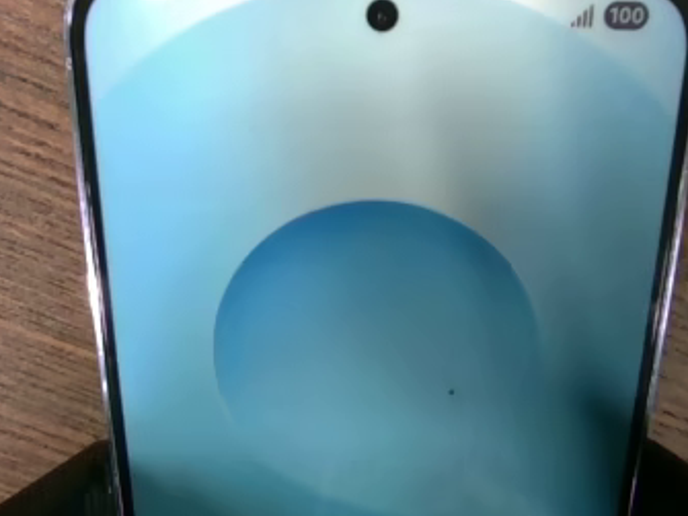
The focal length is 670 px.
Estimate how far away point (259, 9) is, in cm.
6.9
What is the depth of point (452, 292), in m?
0.078
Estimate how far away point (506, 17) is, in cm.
7.0
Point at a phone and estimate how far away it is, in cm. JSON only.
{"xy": [387, 134], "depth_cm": 7.3}
